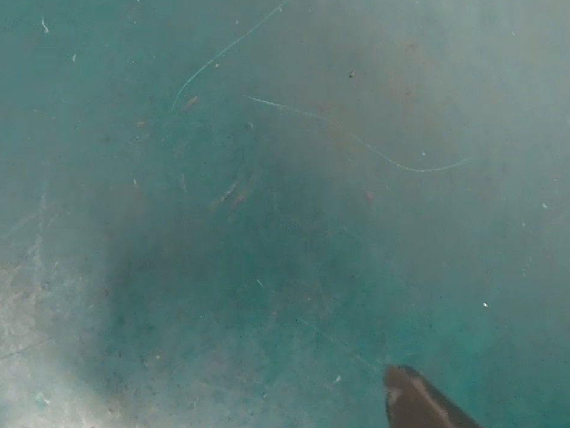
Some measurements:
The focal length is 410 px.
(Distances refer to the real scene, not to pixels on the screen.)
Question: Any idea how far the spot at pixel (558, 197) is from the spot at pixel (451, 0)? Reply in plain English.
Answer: The direct distance between the spot at pixel (558, 197) and the spot at pixel (451, 0) works out to 4.0 inches.

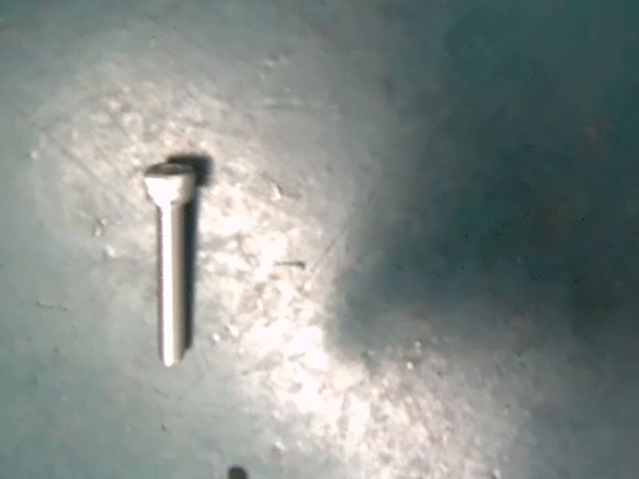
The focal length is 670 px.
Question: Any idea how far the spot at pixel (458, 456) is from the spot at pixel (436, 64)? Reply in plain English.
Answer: The direct distance between the spot at pixel (458, 456) and the spot at pixel (436, 64) works out to 2.8 inches.

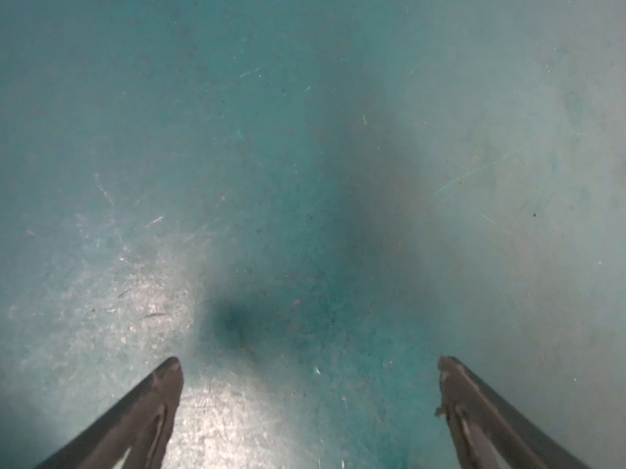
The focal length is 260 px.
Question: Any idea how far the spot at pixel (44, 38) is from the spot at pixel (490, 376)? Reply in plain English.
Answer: The direct distance between the spot at pixel (44, 38) and the spot at pixel (490, 376) works out to 11.7 inches.

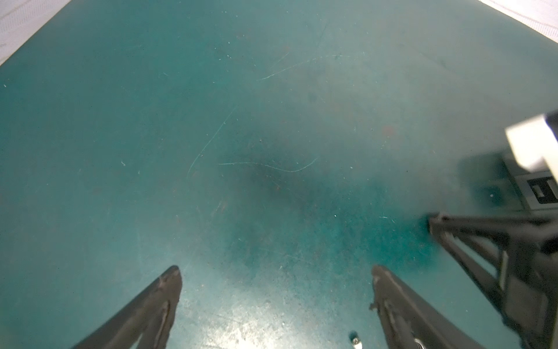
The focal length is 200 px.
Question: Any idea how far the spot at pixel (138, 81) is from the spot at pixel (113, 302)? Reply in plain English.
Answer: The direct distance between the spot at pixel (138, 81) and the spot at pixel (113, 302) works out to 8.1 inches.

